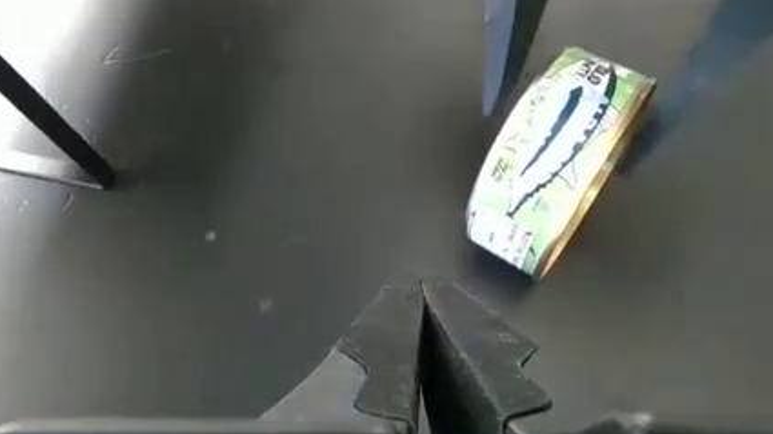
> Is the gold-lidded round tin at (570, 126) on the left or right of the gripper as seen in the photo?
Right
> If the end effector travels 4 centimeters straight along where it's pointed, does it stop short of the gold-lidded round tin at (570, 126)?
Yes
